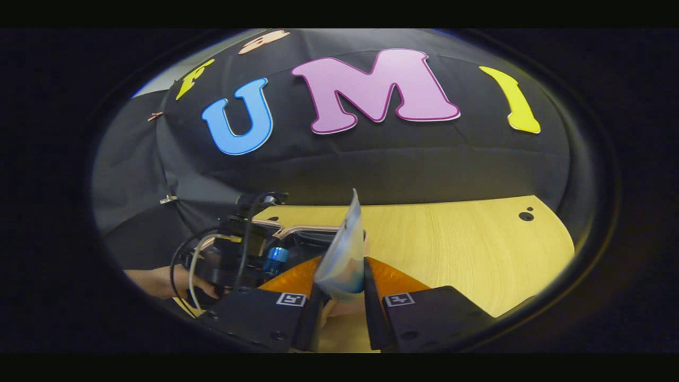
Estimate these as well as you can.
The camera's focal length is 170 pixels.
For this image, determine the depth of the suitcase at (302,229). Answer: It's about 41.5 cm away.
i need the depth for the point at (405,254) Answer: It's about 31.3 cm away.
What's the camera's distance to the light wooden table at (467,249)? Answer: It's roughly 25.9 cm from the lens.
